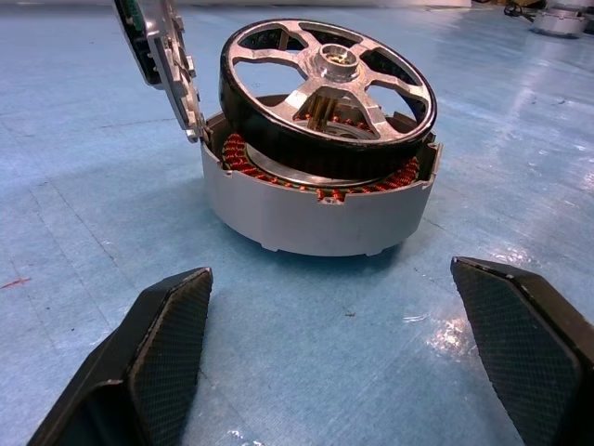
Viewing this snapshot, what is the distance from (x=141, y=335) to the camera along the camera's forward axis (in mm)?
67

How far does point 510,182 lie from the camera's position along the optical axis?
0.196 metres

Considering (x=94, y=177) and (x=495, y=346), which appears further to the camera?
(x=94, y=177)

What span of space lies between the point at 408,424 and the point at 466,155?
0.174 meters

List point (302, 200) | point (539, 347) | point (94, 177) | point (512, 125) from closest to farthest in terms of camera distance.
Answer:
point (539, 347) → point (302, 200) → point (94, 177) → point (512, 125)

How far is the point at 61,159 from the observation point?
0.163 m

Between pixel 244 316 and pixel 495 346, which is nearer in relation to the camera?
pixel 495 346

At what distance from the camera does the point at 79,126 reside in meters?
0.187

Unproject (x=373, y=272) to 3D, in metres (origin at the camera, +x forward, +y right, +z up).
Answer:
(0.131, 0.027, -0.017)

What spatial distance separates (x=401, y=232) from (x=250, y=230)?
4.9cm

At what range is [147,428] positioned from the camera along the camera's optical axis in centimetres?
6.3

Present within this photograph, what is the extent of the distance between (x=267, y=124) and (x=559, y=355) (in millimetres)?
86

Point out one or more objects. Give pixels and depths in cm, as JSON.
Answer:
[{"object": "spoked rotor", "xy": [329, 88], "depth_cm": 11.6}, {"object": "motor housing", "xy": [316, 204], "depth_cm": 10.4}]

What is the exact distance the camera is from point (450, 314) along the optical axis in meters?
0.119

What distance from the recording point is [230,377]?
0.095 meters

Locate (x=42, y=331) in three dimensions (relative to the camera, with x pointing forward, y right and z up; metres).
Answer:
(0.099, -0.070, -0.030)

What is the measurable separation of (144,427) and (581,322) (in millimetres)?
80

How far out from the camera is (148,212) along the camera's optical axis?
0.143 metres
